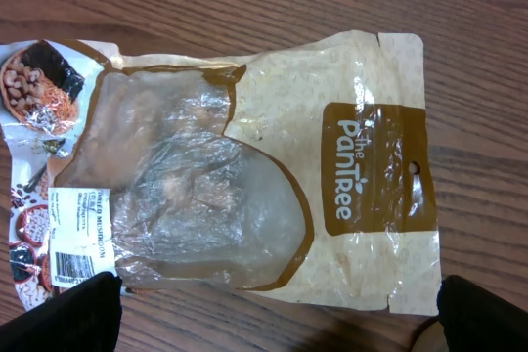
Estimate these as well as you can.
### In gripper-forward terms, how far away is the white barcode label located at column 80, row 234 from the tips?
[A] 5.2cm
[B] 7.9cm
A

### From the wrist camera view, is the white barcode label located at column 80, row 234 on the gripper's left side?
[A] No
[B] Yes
B

